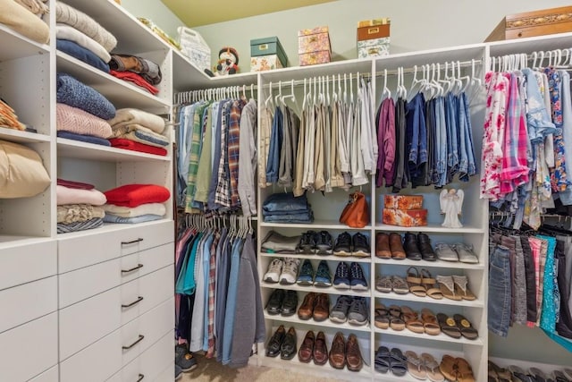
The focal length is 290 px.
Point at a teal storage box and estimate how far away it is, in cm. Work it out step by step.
Position in the image: (268, 48)
Endpoints: (250, 42), (287, 56)
Apparent span = sqrt((287 - 250)^2 + (56 - 42)^2) = 40 px
Actual span: about 24.8 cm
Depth = focal length * actual span / apparent span = 290 * 24.8 / 40 = 179.8 cm
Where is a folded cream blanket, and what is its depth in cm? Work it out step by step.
Position in the image: (135, 209)
Endpoints: (105, 210), (165, 209)
Apparent span = sqrt((165 - 105)^2 + (210 - 209)^2) = 60 px
Actual span: about 28.3 cm
Depth = focal length * actual span / apparent span = 290 * 28.3 / 60 = 136.8 cm
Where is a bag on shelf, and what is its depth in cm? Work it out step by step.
Position in the image: (356, 211)
Endpoints: (352, 227), (359, 192)
Apparent span = sqrt((359 - 352)^2 + (227 - 192)^2) = 36 px
Actual span: about 20.9 cm
Depth = focal length * actual span / apparent span = 290 * 20.9 / 36 = 168.4 cm
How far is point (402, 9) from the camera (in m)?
1.913
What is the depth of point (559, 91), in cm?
143.1
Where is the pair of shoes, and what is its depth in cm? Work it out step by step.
Position in the image: (352, 245)
Endpoints: (335, 244), (369, 247)
Apparent span = sqrt((369 - 335)^2 + (247 - 244)^2) = 34 px
Actual span: about 20.7 cm
Depth = focal length * actual span / apparent span = 290 * 20.7 / 34 = 176.6 cm
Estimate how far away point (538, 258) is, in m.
1.458
